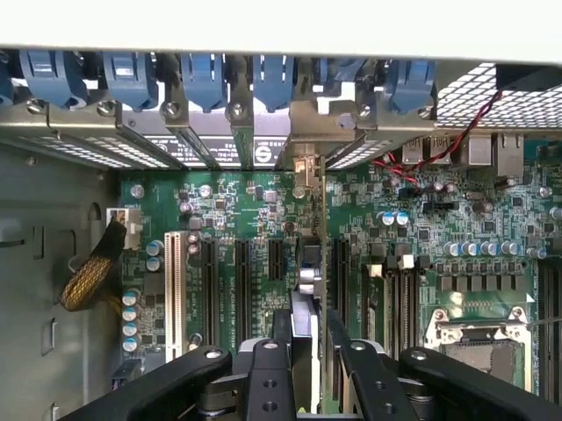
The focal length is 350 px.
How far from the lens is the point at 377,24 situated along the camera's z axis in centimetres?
6.9

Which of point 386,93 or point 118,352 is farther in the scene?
point 118,352

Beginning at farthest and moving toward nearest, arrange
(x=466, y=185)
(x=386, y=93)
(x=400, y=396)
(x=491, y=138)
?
(x=466, y=185), (x=491, y=138), (x=386, y=93), (x=400, y=396)

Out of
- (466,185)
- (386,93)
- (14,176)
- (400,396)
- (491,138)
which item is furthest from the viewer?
(466,185)

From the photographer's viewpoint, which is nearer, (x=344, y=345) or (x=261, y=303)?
(x=344, y=345)

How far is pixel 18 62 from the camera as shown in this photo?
0.096m

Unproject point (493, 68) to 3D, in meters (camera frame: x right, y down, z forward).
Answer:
(0.070, -0.048, 0.112)

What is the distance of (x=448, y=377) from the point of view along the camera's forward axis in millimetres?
91

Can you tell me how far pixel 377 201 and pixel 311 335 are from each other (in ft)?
0.400

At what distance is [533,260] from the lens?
9.18 inches

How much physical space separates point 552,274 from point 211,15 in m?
0.269

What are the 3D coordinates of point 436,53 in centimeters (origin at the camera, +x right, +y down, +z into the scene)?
(3.2, -3.3, 7.0)

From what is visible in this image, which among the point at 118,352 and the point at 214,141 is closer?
the point at 214,141

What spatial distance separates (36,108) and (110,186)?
0.112 m

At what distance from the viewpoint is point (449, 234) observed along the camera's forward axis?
0.228 m

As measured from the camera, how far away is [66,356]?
164mm

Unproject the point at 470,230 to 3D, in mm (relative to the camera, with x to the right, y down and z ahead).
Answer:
(127, 10, 229)

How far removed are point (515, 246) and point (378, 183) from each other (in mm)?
98

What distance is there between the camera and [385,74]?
0.347 feet

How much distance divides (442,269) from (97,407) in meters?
0.211

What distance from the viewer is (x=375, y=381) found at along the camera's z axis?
8.6cm

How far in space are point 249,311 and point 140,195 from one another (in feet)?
0.325

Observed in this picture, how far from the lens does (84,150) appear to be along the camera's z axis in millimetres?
141
